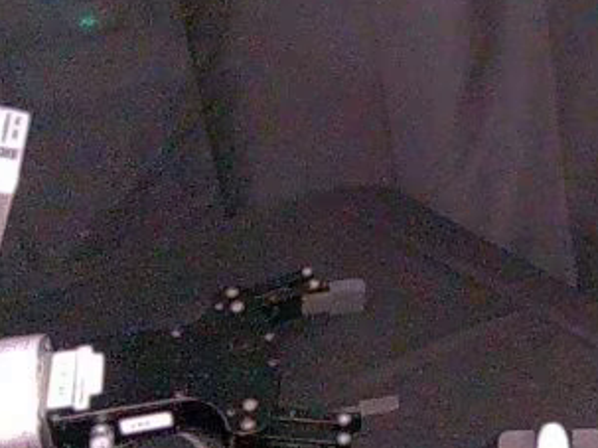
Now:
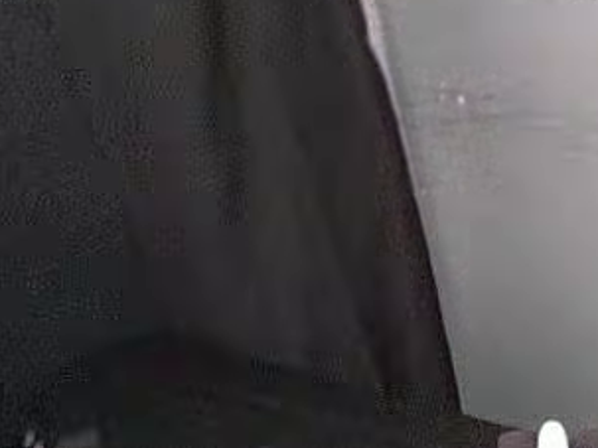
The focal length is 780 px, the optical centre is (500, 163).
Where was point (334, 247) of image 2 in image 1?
[561, 142]
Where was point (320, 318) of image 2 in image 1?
[532, 207]
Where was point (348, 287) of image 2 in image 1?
[565, 183]
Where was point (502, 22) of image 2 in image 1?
out of view
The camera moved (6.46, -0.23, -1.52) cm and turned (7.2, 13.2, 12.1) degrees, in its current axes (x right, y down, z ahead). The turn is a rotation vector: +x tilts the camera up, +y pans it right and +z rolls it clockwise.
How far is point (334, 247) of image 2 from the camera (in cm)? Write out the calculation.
Match in image 1: (561, 142)
Lens distortion: small
Corrected for the turn = (561, 142) rotated by (-7.2, -13.2, -12.1) degrees = (386, 247)
Parallax in x = 386 - 334 = 52 px
Pixels from centre = 386 - 500 = -114 px
Depth = (focal length * move right - pixels from centre * move ahead) / parallax = (780 * 6.46 - (-114) * (-1.52)) / 52 = (5038.8 - 173.28) / 52 = 4865.52 / 52 = 93.6 cm
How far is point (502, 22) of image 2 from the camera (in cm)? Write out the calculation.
Match in image 1: out of view, so can't triangulate
Depth by eye ~ 81.2 cm
